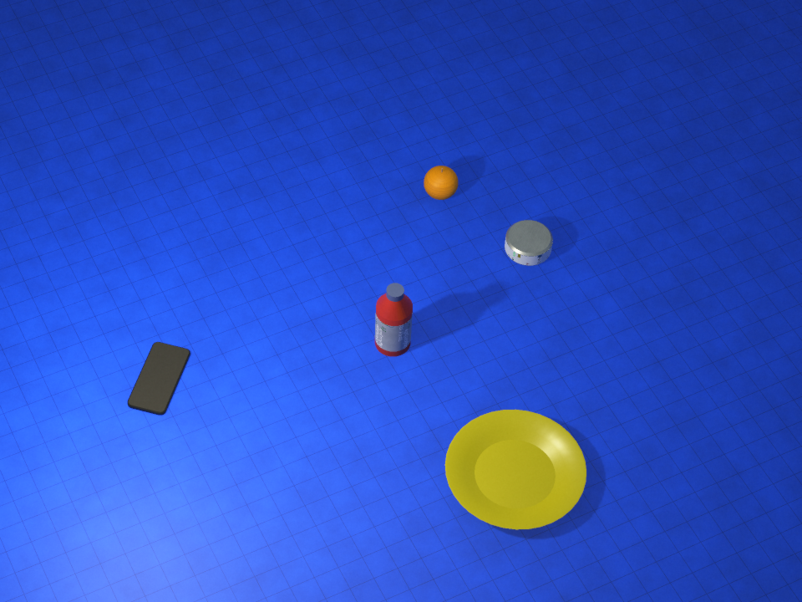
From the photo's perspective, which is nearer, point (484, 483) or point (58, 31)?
point (484, 483)

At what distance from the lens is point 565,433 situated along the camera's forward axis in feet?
10.18

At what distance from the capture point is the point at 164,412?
3122mm

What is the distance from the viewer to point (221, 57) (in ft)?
11.95

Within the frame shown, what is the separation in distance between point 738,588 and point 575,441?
36.0 centimetres

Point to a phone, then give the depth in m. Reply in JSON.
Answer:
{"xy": [159, 378], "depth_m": 3.159}

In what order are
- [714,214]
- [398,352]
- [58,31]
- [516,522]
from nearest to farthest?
[516,522] → [398,352] → [714,214] → [58,31]

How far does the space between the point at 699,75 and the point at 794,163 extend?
0.907 feet

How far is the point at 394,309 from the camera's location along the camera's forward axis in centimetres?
312.5

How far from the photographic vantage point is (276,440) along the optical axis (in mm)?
3100

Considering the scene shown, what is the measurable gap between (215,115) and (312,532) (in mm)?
935

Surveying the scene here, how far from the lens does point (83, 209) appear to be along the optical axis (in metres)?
3.39

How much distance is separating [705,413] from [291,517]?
72.9 cm

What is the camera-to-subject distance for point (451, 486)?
119.36 inches

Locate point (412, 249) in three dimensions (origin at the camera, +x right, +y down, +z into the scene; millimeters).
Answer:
(20, -93, 3360)

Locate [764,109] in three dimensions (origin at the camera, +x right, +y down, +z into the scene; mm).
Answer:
(706, -372, 3605)

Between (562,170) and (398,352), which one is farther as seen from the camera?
(562,170)

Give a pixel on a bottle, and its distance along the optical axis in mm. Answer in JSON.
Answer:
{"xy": [393, 321], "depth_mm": 3133}

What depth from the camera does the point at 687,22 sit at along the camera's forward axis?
147.48 inches
